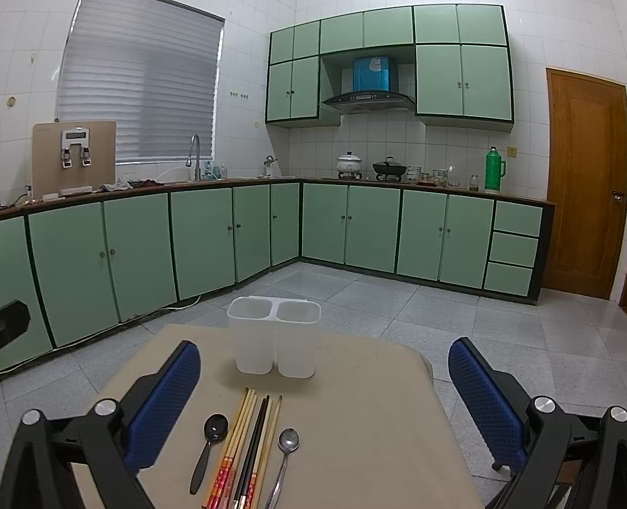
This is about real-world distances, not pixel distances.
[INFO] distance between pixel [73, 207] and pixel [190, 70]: 1.6 m.
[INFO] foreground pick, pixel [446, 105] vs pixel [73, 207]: Pixel [73, 207].
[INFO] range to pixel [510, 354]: 1.3 m.
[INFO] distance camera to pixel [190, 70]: 2.1 m.
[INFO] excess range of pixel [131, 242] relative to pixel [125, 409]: 1.4 m.
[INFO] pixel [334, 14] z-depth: 2.7 m.
